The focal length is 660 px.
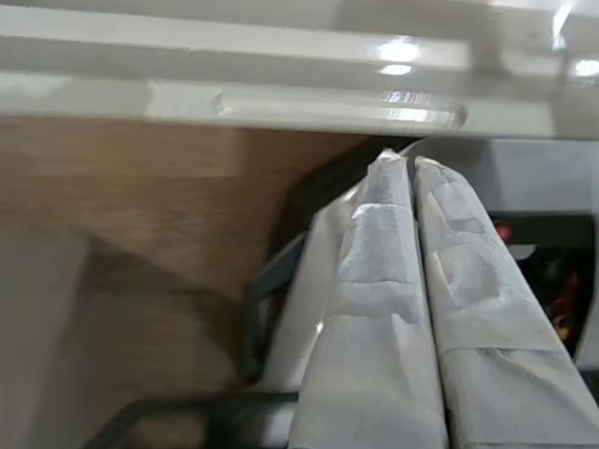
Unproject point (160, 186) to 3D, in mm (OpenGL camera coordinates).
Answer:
(-203, 57, -986)

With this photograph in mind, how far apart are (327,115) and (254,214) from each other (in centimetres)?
70.8

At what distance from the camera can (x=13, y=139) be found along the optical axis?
93.4 centimetres

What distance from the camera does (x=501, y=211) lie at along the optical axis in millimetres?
777

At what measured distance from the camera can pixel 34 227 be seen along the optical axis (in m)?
0.994

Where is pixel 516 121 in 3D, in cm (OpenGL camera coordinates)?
(11.2, 5.4, -33.0)

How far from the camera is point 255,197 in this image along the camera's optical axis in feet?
3.308

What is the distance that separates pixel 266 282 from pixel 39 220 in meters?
0.386

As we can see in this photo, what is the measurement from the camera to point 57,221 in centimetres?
99.3

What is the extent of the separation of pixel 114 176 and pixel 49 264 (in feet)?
0.505

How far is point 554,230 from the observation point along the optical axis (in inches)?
31.62

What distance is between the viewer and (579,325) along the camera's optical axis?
86.1 centimetres

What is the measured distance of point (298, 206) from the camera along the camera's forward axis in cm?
93.5

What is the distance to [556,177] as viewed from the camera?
76.7 cm

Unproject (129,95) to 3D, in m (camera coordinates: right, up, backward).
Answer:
(-0.074, 0.057, -0.295)
